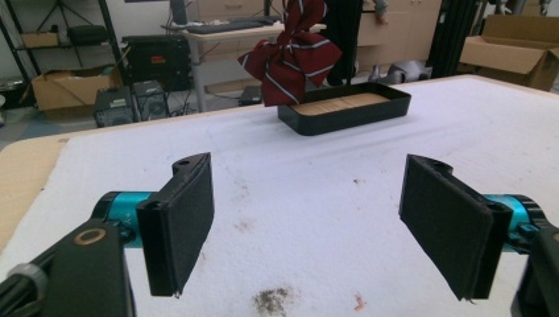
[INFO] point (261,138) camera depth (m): 0.389
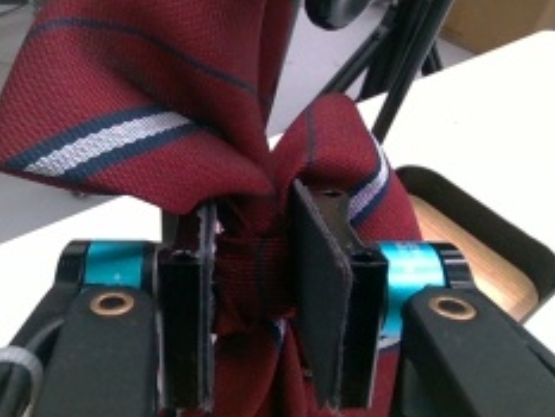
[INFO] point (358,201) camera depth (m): 0.120
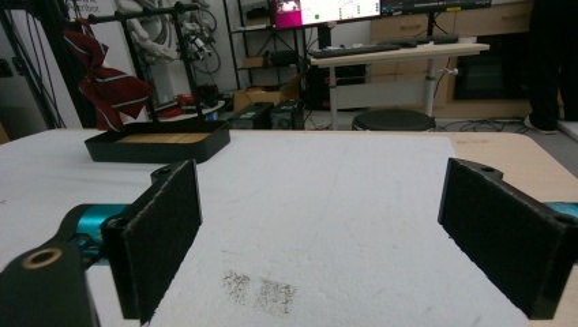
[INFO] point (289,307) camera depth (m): 0.173
